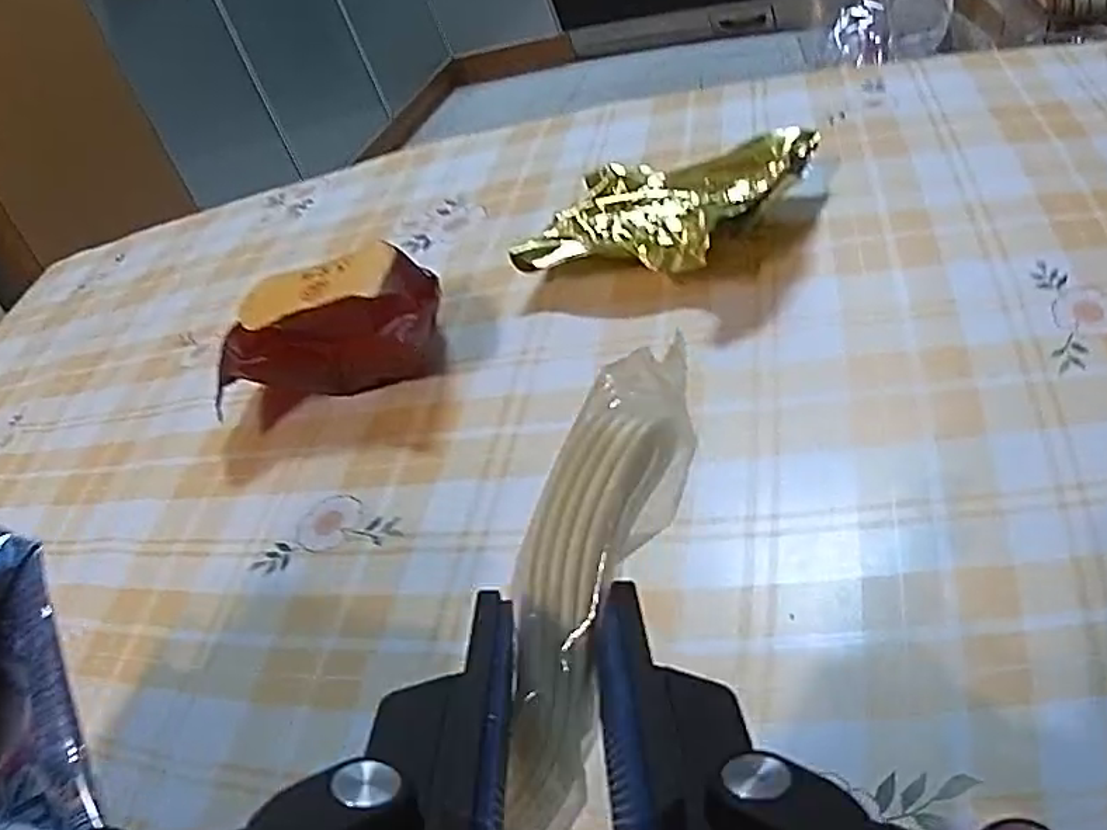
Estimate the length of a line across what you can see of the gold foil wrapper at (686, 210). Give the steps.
Physical span ≈ 13.3 cm
Edge pixels: (513, 247), (782, 190)
Span in the image = √((782 - 513)² + (247 - 190)²) = 275 px
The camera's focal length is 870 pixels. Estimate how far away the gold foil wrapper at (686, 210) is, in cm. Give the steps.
Depth = focal length × physical span / span in the image = 870 × 13.3 / 275 = 42.1 cm
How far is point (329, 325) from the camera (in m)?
0.38
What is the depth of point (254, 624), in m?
0.32
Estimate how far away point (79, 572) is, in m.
0.38
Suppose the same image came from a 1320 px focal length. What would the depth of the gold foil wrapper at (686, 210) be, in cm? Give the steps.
Depth = focal length × physical span / span in the image = 1320 × 13.3 / 275 = 63.8 cm
